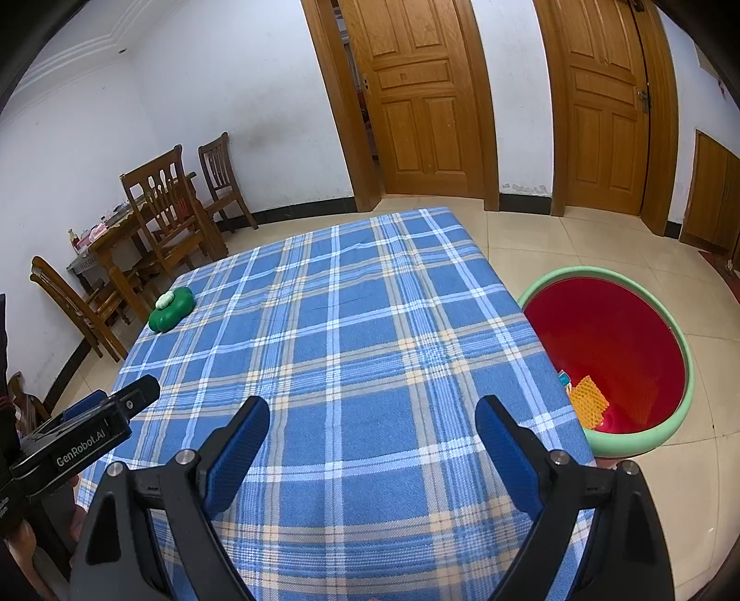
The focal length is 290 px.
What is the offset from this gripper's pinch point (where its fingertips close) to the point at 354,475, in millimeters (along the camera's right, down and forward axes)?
(-13, 70, 45)

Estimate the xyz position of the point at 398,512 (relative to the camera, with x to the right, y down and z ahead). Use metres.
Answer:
(0.018, 0.120, 0.149)

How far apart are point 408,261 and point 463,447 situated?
0.235m

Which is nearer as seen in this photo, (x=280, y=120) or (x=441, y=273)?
(x=441, y=273)

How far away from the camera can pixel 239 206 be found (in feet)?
7.279

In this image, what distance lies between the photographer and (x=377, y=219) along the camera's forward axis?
467 millimetres

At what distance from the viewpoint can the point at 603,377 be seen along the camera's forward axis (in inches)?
13.68

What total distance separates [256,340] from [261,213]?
91.68 inches

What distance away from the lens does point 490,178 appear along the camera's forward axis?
4.881 feet

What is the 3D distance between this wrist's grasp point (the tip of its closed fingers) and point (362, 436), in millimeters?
83

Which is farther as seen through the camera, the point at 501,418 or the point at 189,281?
the point at 189,281

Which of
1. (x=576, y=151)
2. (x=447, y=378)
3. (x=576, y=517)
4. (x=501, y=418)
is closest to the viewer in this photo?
(x=576, y=517)

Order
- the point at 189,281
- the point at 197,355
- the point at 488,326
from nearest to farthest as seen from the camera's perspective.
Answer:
the point at 488,326 → the point at 197,355 → the point at 189,281

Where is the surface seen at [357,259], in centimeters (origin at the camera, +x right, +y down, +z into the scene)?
(-1.8, -8.3, 37.8)

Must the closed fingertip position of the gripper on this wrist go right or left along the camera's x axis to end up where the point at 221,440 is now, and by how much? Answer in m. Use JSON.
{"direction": "left", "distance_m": 0.049}

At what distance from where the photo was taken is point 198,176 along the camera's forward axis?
2067 millimetres

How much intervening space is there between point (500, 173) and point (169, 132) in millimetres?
2897

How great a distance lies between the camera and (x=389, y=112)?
162.6 cm

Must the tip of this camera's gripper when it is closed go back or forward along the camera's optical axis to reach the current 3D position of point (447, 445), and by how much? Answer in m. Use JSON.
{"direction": "forward", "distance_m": 0.047}

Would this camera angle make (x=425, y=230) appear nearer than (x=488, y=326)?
No

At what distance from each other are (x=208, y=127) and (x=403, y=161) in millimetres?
1688

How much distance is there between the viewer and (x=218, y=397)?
0.251 meters

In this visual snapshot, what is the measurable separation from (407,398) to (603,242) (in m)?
1.716

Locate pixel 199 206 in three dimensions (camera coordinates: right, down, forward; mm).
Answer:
(-1054, -700, 1409)

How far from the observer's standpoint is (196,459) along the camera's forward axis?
0.214ft

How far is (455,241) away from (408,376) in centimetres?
22.1

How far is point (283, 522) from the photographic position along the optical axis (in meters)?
0.154
